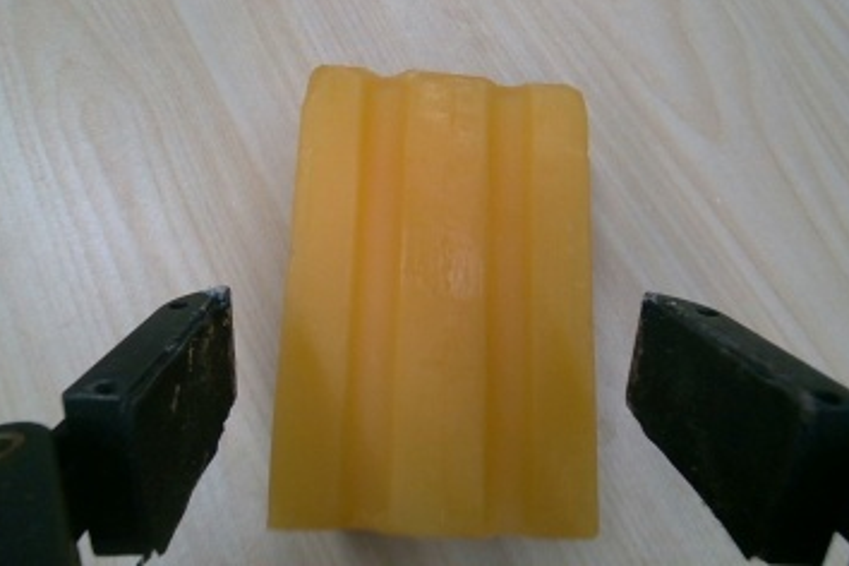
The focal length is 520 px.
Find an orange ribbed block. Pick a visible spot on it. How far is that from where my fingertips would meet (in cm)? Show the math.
Where the fingertips would meet: pixel (421, 308), depth ≈ 11.2 cm
Orange ribbed block: pixel (435, 430), depth ≈ 11.4 cm
Forward = object depth - fingertip depth = 11.4 - 11.2 = 0.2 cm
Right of the fingertips ≈ 0.3 cm
Down from the fingertips ≈ 2.7 cm
Straight-line distance = √(forward² + right² + down²) = √(0.2² + 0.3² + 2.7²) = 2.7 cm
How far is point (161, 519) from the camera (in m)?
0.070
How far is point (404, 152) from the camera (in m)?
0.125
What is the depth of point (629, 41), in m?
0.170
